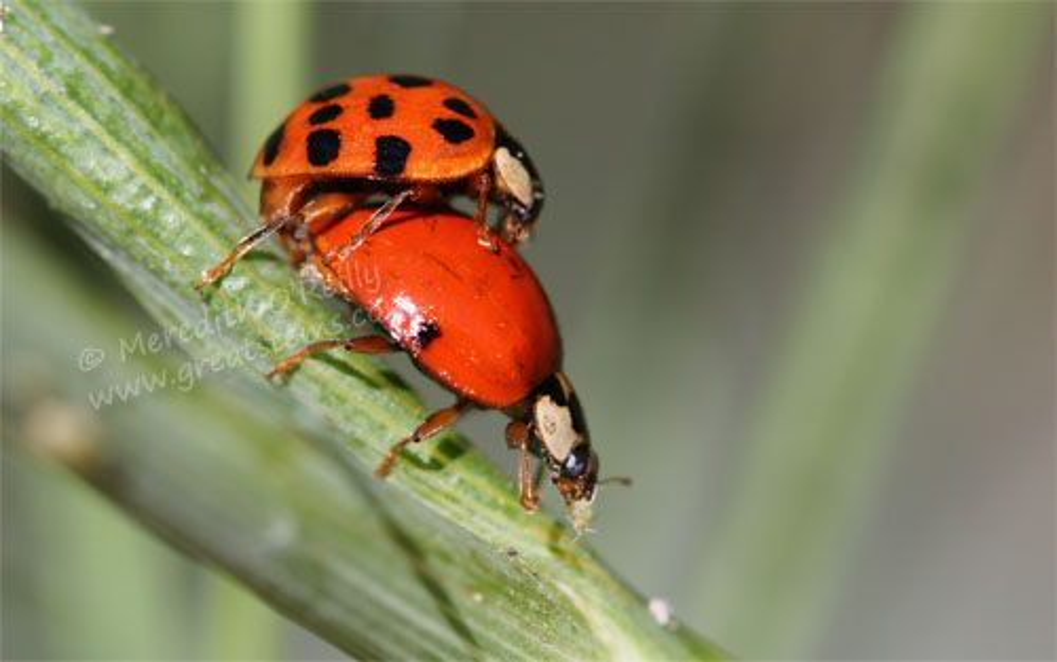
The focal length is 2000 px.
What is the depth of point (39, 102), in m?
0.034
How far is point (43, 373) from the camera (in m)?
0.031
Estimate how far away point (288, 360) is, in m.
0.035
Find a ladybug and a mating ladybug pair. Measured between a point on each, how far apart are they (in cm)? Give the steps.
Ladybug: at (387, 159), depth ≈ 4.3 cm
Mating ladybug pair: at (430, 259), depth ≈ 4.2 cm
Difference across the image ≈ 0.2 cm
Depth difference = 4.3 - 4.2 = 0.1 cm
Distance = sqrt(difference across the image^2 + depth difference^2) = sqrt(0.2^2 + 0.1^2) = 0.2 cm
